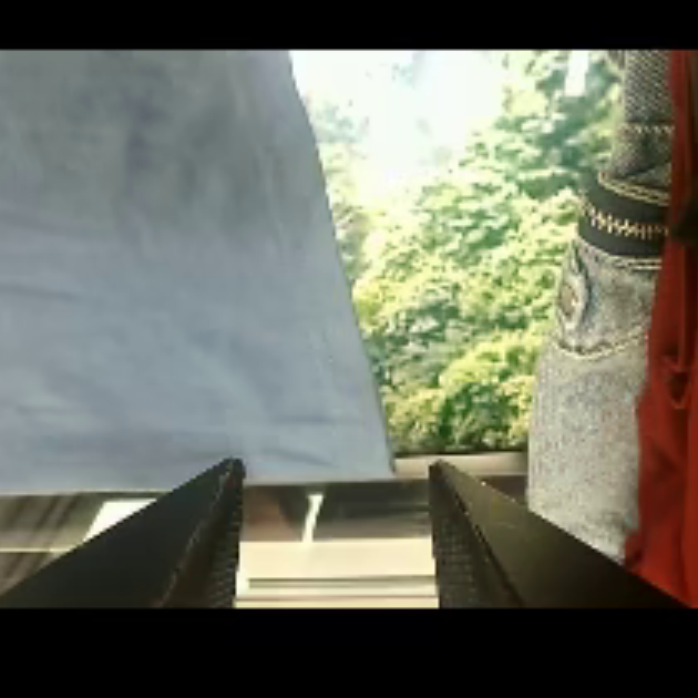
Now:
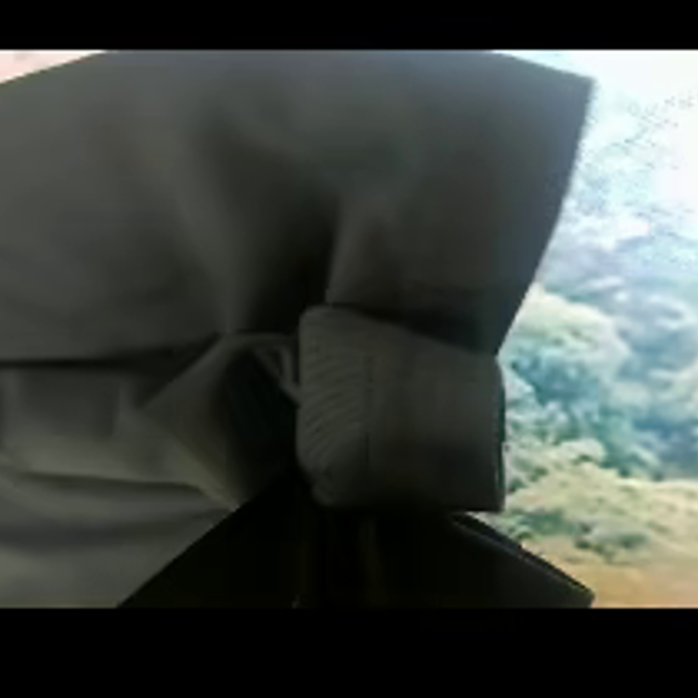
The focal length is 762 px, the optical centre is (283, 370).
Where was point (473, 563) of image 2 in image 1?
on the gripper
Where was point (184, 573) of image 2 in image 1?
on the gripper
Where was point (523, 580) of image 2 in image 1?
on the gripper
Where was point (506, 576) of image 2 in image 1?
on the gripper
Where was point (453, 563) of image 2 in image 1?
on the gripper
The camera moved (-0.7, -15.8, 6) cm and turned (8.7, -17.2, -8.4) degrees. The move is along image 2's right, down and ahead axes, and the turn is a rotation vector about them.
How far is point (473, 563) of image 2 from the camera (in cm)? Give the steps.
Same point in image 1: it moves with the camera, so can't triangulate
Estimated depth ≈ 11.1 cm
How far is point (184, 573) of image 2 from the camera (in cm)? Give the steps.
Same point in image 1: it moves with the camera, so can't triangulate
Estimated depth ≈ 10.7 cm
